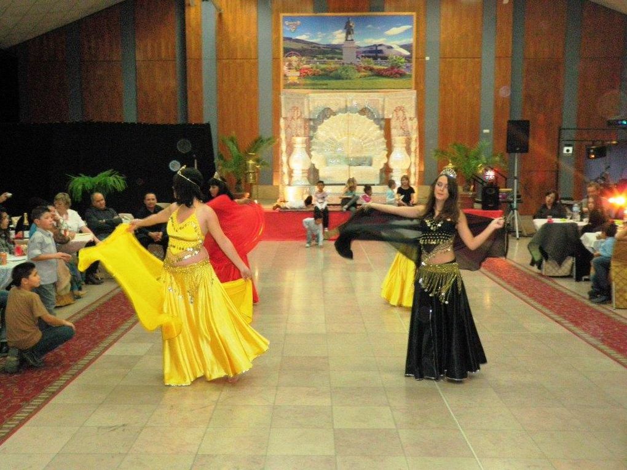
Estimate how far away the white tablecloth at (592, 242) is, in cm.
810.2
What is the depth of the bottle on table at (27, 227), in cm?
800.6
